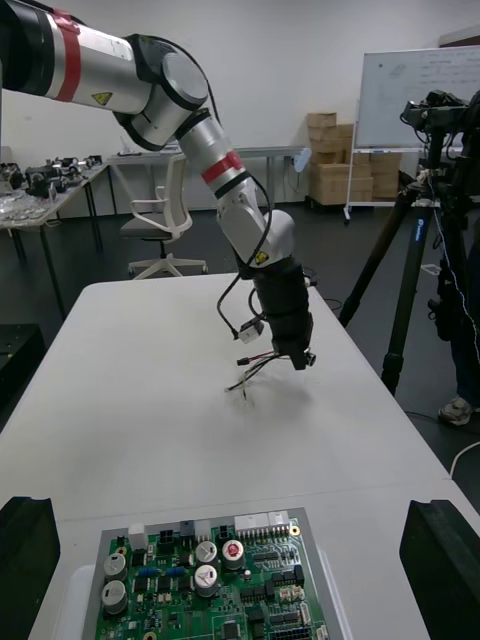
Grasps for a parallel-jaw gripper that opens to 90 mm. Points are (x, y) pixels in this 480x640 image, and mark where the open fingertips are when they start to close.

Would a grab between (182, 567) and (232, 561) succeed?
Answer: No

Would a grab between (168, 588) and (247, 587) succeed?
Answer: Yes

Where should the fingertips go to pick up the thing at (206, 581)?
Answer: [[194, 605], [218, 542]]

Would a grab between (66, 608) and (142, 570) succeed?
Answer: No

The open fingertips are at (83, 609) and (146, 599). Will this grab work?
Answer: Yes

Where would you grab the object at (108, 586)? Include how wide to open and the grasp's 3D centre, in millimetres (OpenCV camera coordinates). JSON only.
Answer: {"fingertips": [[82, 609], [147, 596]], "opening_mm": 50, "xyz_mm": [-93, 221, 304]}

